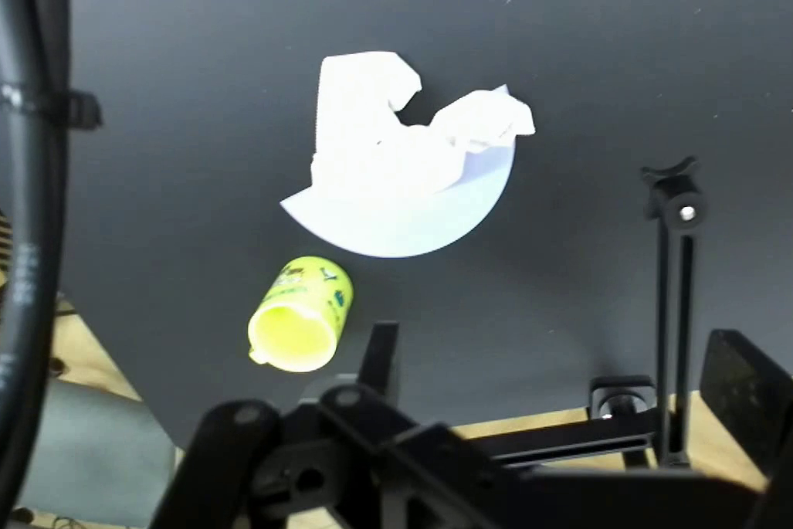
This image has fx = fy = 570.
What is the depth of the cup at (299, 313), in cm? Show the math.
True span ≈ 12.5 cm
Edges: (281, 368), (318, 257)
Span in the image = √((318 - 281)² + (368 - 257)²) = 117 px
Depth = focal length × true span / span in the image = 570 × 12.5 / 117 = 60.9 cm
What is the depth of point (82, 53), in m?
0.53
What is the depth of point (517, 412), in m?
0.74
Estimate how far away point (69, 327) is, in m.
1.70
